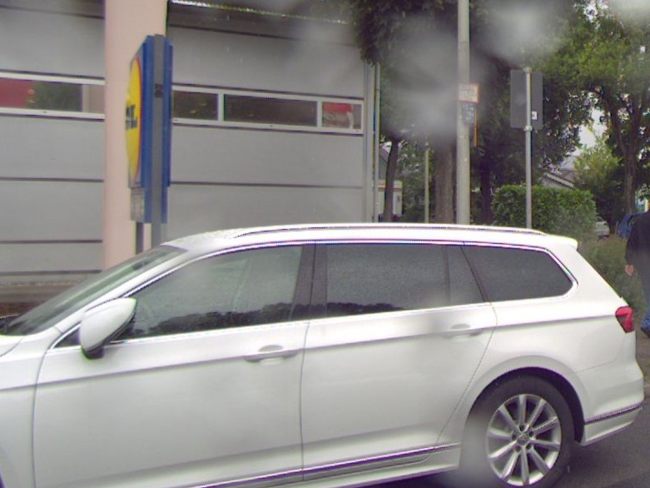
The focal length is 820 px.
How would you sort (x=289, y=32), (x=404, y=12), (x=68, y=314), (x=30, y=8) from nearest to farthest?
(x=68, y=314) → (x=404, y=12) → (x=30, y=8) → (x=289, y=32)

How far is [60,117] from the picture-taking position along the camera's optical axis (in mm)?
15124

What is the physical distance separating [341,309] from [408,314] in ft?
1.26

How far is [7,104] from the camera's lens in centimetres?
1488

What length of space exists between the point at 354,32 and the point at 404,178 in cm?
5362

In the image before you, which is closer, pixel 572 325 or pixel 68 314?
pixel 68 314

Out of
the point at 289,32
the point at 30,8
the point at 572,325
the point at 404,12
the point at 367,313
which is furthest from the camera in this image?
the point at 289,32

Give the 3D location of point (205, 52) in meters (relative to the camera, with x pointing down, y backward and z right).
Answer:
(-3.37, -15.70, -2.11)

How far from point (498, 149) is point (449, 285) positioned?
47399 millimetres

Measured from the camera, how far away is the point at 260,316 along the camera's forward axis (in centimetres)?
403

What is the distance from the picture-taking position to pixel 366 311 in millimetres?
4186

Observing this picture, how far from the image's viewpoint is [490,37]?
9842 millimetres

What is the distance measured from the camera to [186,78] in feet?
51.2

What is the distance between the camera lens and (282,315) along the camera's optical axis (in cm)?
404

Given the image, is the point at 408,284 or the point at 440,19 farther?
the point at 440,19

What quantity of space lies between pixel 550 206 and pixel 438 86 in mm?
7593

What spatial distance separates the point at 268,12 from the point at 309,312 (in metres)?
12.5

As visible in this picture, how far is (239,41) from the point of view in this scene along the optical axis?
15841 millimetres

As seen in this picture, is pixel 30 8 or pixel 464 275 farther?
pixel 30 8

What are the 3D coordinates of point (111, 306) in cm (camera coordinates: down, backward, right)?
(24, -377, -87)

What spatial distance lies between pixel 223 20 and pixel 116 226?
19.9ft

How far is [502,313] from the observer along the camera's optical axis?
14.4ft

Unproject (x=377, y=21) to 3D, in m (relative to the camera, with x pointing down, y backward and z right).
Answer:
(-2.65, -10.14, 0.66)
